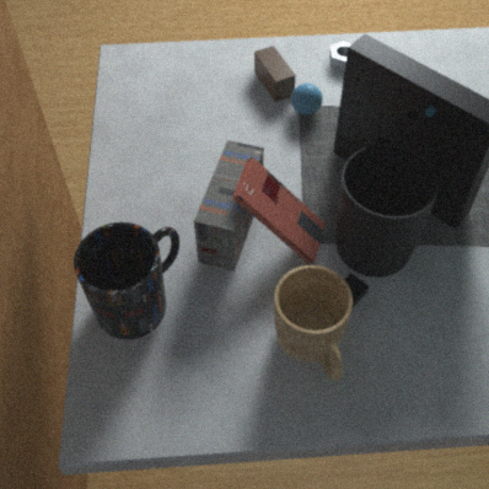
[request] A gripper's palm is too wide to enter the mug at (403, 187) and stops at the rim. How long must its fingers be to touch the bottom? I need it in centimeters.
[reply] 11.9
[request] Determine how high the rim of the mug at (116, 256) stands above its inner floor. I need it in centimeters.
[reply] 9.6
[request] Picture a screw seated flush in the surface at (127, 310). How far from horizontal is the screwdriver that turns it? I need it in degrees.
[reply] 2
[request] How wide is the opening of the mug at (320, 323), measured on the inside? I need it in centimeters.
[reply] 7.0
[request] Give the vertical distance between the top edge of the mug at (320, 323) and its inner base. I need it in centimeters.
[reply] 7.3
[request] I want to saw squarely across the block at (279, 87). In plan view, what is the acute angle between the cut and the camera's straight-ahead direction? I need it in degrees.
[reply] 65
